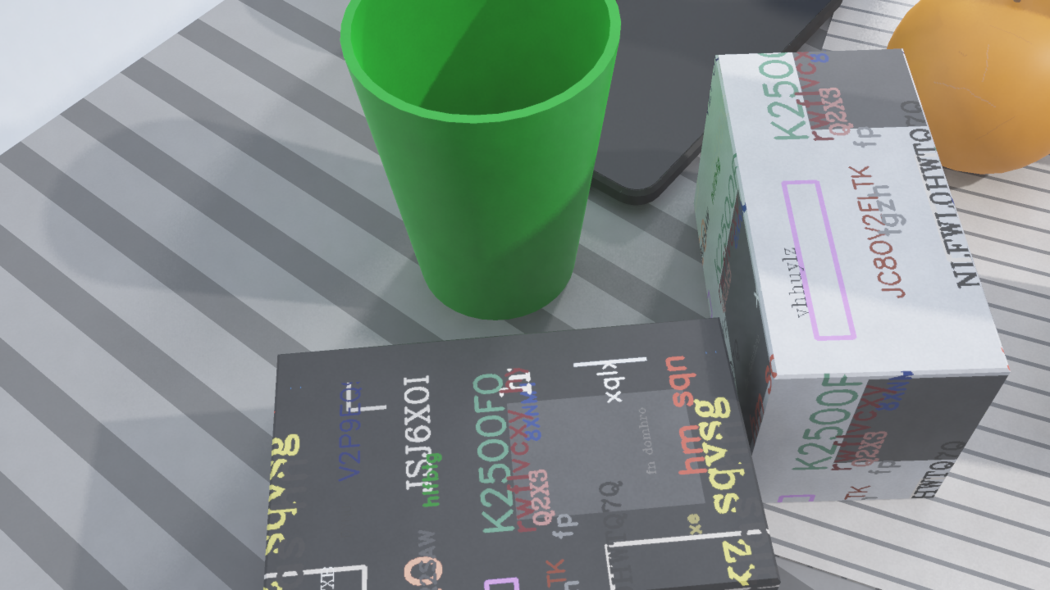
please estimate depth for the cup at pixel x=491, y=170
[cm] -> 31.1 centimeters.
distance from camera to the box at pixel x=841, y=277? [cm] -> 30.0 centimeters.
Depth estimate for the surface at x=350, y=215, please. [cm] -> 41.8 centimeters.
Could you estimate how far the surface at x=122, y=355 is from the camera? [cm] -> 38.2 centimeters.
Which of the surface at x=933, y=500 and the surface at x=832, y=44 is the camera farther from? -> The surface at x=832, y=44.
